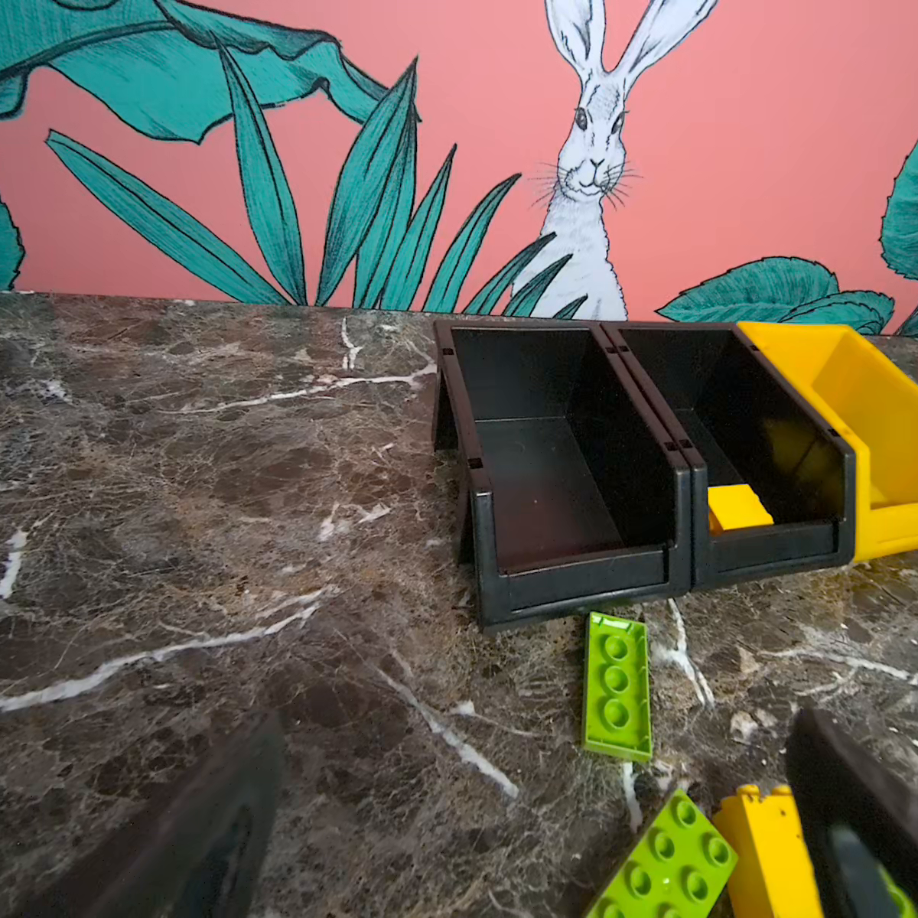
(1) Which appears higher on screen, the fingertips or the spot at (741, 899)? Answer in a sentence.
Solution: In the picture, the fingertips appear higher than the spot at (741, 899).
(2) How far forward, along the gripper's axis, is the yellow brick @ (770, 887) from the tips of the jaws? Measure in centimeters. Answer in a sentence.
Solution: The yellow brick @ (770, 887) lies ahead of the gripper tips, along the gripper axis, by 4.1 centimeters.
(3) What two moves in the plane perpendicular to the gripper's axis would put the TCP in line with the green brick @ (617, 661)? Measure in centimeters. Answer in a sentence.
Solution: To center the green brick @ (617, 661) on the tool axis, the gripper moves 4.9 centimeters right and 12.9 centimeters down.
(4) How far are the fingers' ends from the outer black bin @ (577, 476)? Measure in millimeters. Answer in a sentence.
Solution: The outer black bin @ (577, 476) is located 281 millimeters from the end effector's fingertips.
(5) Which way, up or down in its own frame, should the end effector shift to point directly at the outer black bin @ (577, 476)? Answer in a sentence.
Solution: In the tool frame, pointing straight at the outer black bin @ (577, 476) requires the gripper to move down.
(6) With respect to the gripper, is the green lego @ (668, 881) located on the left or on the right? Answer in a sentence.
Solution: To line up with the green lego @ (668, 881), the gripper must shift right.
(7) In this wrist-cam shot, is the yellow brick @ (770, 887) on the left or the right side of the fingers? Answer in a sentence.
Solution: To line up with the yellow brick @ (770, 887), the gripper must shift right.
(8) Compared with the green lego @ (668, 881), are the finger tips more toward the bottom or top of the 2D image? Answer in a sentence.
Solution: The finger tips are closer to the top edge than the green lego @ (668, 881).
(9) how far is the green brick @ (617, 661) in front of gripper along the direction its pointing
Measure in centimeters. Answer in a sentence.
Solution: The fingertips would draw even with the green brick @ (617, 661) after a forward move of 13.2 centimeters.
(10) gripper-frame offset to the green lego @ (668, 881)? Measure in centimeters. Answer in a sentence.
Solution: The fingertips will meet the green lego @ (668, 881) after a gripper-frame move of 5.6 centimeters right, 14.5 centimeters down and 4.6 centimeters forward.
